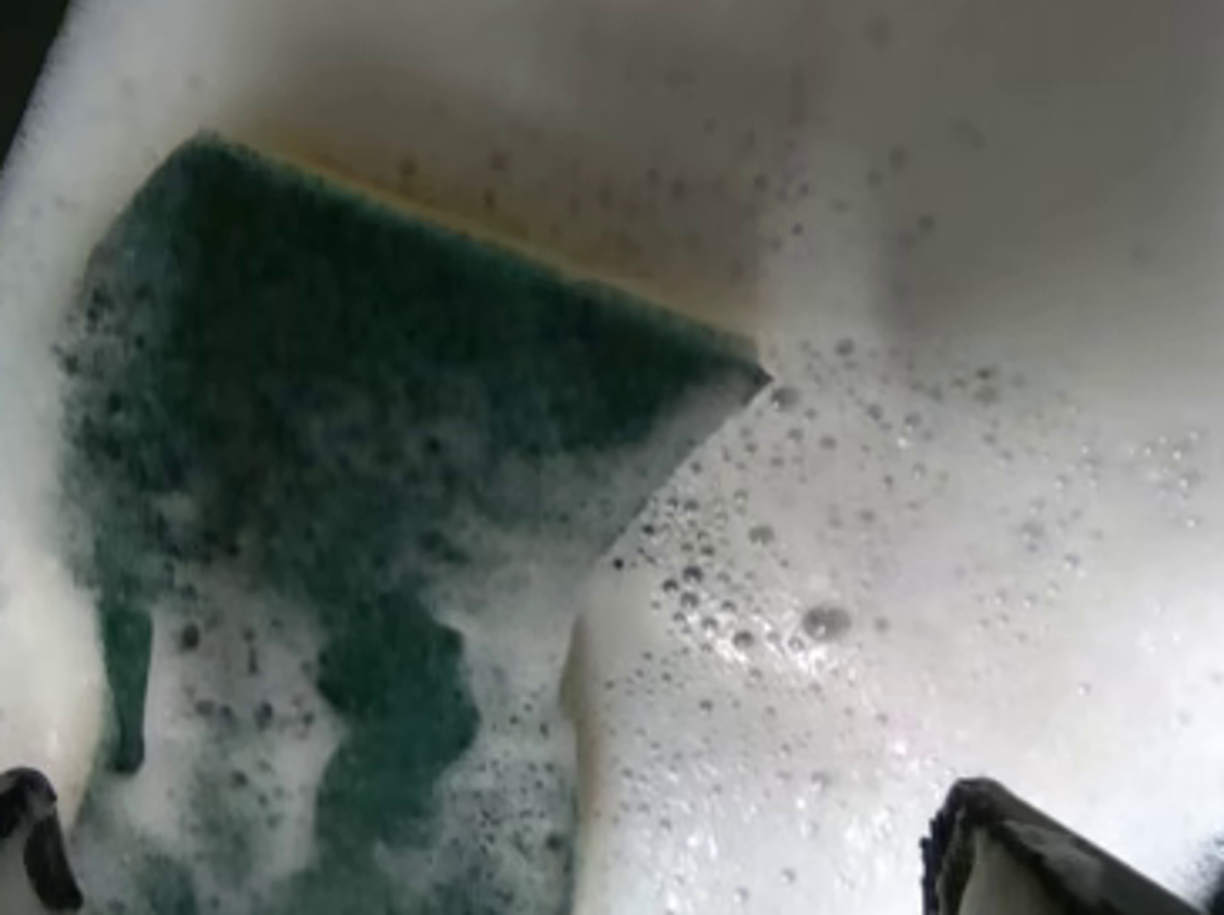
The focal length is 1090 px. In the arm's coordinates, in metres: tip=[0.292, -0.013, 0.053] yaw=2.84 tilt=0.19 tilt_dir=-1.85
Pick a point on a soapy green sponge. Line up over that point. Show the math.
Soapy green sponge: at (353, 618)
Where the gripper would land: (487, 683)
Offset right in the picture ~ -0.015 m
Offset up in the picture ~ 0.009 m
Picture right, in the arm's axes = (cos(yaw), sin(yaw)) = (cos(2.84), sin(2.84)) = (-0.955, 0.297)
Picture up, in the arm's axes = (-sin(yaw), cos(yaw)) = (-0.297, -0.955)
Move = offset right * picture right + offset up * picture up = -0.015 * (-0.955, 0.297) + 0.009 * (-0.297, -0.955) = (0.012, -0.013) m
Goal = tip + move = (0.292, -0.013) + (0.012, -0.013) = (0.304, -0.026) m
Length of the move = sqrt(0.012**2 + (-0.013)**2) = 0.018 m
Lined up before moving (within 0.02 m)? 0.018 < 0.02, so yes
